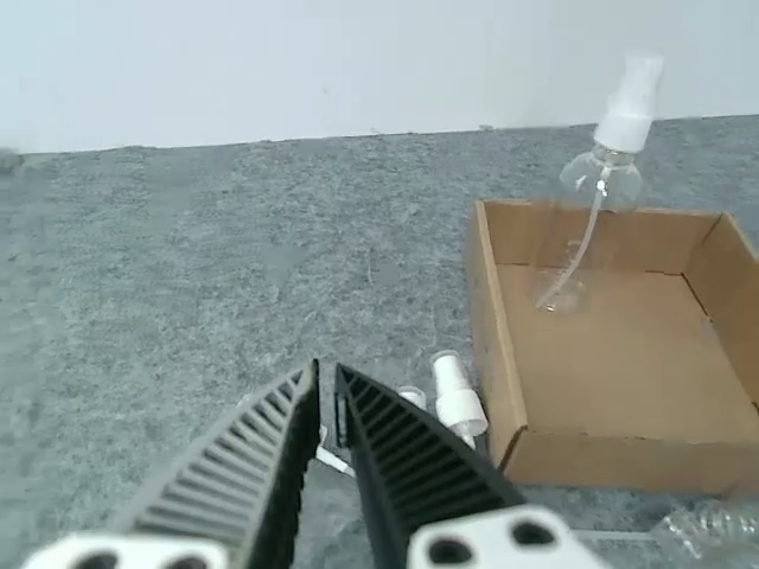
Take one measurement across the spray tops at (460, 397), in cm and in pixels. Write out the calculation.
Real size: about 2.3 cm
Edge pixels: (435, 408), (476, 391)
Apparent size = sqrt((476 - 435)^2 + (408 - 391)^2) = 44 px
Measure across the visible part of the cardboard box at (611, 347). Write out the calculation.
Real size: about 14.1 cm
Edge pixels: (611, 212), (611, 486)
Apparent size = 486 - 212 = 274 px
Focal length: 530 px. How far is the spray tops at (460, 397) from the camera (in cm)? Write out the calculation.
Depth = focal length * real size / apparent size = 530 * 2.3 / 44 = 27.7 cm
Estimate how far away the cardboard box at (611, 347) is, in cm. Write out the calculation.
Depth = focal length * real size / apparent size = 530 * 14.1 / 274 = 27.3 cm
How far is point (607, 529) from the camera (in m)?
0.24
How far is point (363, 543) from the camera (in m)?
0.23
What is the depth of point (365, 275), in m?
0.35
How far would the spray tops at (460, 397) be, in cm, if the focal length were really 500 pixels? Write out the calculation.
Depth = focal length * real size / apparent size = 500 * 2.3 / 44 = 26.1 cm
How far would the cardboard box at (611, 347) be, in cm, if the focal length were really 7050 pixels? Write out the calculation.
Depth = focal length * real size / apparent size = 7050 * 14.1 / 274 = 362.8 cm
